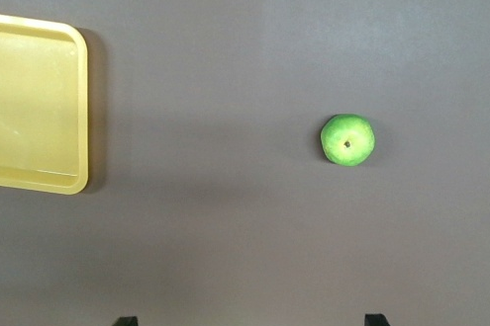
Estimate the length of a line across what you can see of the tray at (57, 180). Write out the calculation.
Physical span ≈ 26.2 cm
Edge pixels: (23, 18), (23, 188)
Span in pixels = 188 - 18 = 170 px
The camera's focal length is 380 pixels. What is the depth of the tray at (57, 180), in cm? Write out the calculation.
Depth = focal length · physical span / span in pixels = 380 · 26.2 / 170 = 58.6 cm
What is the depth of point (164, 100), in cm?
60.3
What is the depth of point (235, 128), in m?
0.612
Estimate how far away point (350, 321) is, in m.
0.707
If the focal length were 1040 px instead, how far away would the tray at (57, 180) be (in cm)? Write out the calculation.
Depth = focal length · physical span / span in pixels = 1040 · 26.2 / 170 = 160.3 cm
